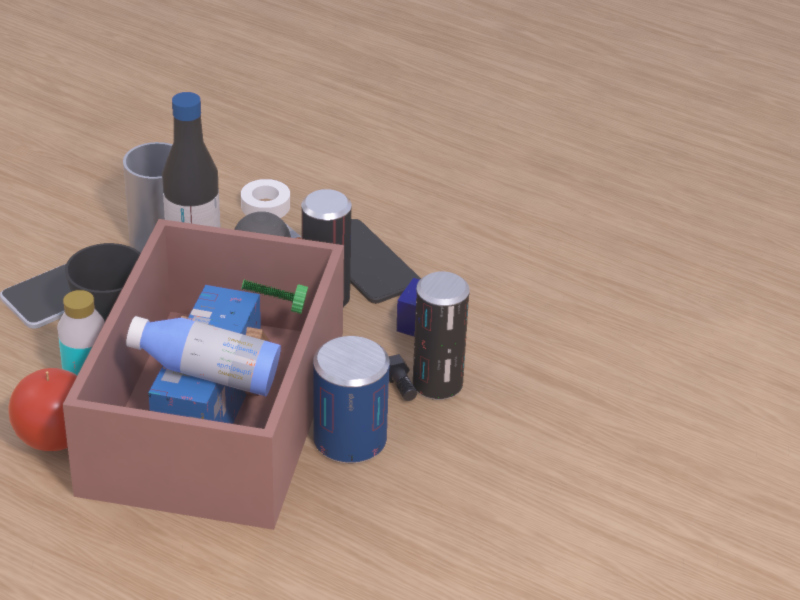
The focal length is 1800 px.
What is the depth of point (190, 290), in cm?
194.2
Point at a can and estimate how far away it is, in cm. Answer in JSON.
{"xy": [440, 335], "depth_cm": 181.2}
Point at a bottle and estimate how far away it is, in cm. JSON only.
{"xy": [208, 352], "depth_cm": 171.1}
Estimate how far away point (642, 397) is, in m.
1.884
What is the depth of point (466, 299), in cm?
180.0
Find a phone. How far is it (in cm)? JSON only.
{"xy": [376, 266], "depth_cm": 203.2}
